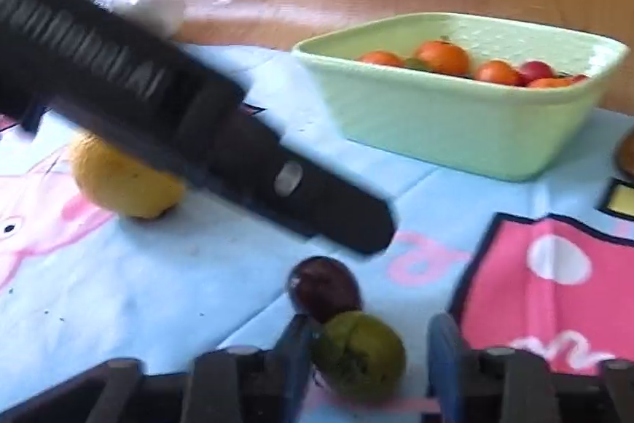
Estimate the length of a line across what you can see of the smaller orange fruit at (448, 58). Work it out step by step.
Actual size ≈ 3.9 cm
Opposite edges: (416, 50), (470, 64)
Size in pixels = sqrt((470 - 416)^2 + (64 - 50)^2) = 56 px
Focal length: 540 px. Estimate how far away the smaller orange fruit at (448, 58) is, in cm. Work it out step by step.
Depth = focal length * actual size / size in pixels = 540 * 3.9 / 56 = 37.6 cm
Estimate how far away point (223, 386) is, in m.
0.080
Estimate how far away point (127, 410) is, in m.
0.073
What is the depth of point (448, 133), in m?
0.258
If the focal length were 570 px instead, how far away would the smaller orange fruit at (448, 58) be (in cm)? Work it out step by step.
Depth = focal length * actual size / size in pixels = 570 * 3.9 / 56 = 39.7 cm
